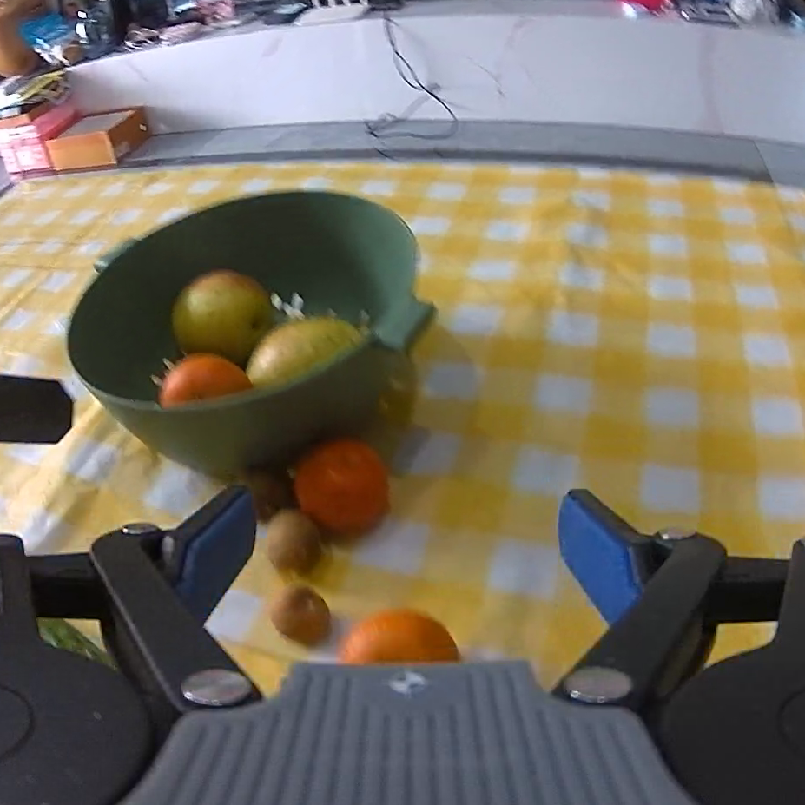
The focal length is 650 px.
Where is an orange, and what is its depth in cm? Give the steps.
Pixel: (339, 478)
Opposite edges: (294, 486), (388, 486)
Apparent size = 388 - 294 = 94 px
True size ≈ 4.3 cm
Depth = focal length * true size / apparent size = 650 * 4.3 / 94 = 29.7 cm
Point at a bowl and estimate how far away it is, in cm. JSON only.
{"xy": [349, 255], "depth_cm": 40.4}
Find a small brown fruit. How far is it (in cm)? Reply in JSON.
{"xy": [300, 616], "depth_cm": 25.0}
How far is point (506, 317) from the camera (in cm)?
41.1
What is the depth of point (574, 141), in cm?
155.3
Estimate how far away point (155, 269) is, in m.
0.389
